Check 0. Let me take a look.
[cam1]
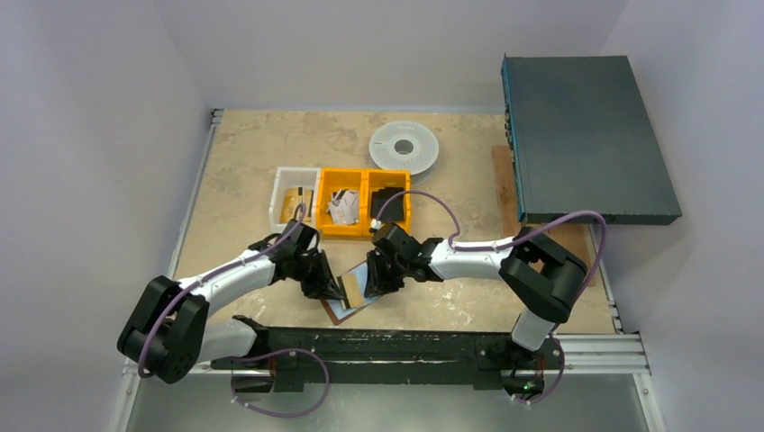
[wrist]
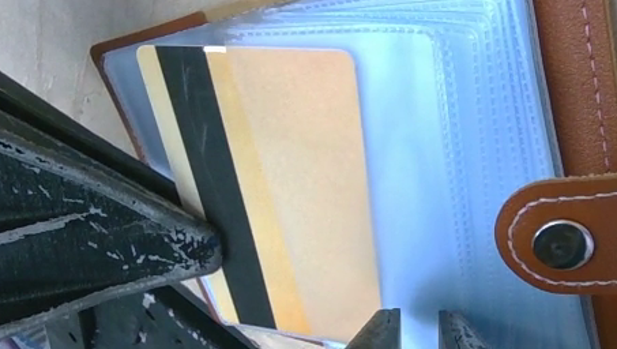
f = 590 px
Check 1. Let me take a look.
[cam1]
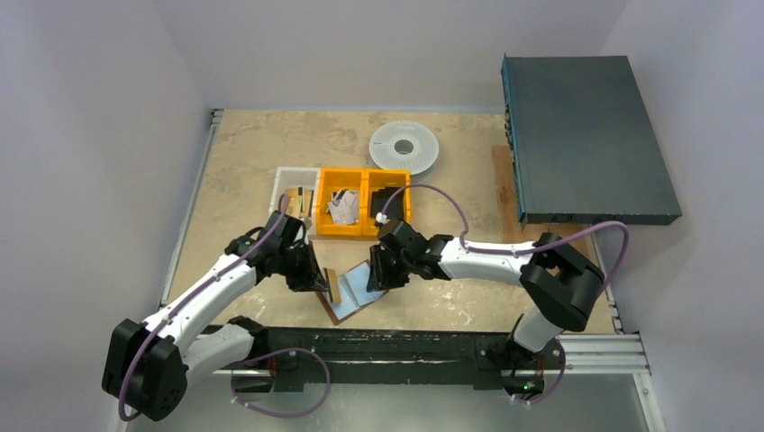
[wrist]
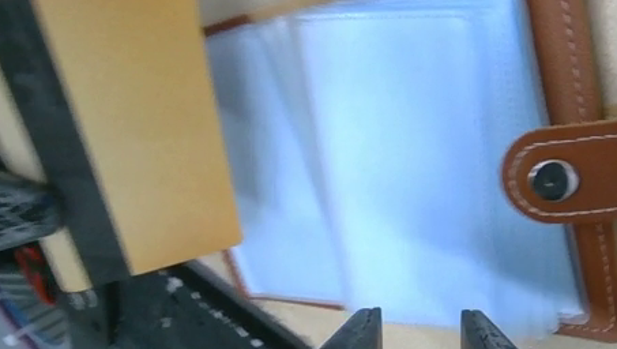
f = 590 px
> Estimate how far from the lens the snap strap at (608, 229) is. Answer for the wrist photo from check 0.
around 85 mm
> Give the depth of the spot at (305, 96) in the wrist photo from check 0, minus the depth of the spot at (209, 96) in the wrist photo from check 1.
-41 mm
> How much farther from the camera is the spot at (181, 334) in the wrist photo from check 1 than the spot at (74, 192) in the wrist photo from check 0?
156 mm
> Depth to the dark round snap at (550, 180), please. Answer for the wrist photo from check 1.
around 114 mm
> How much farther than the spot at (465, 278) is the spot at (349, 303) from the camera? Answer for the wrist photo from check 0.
around 28 mm
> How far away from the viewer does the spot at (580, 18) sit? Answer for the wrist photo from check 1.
around 120 mm
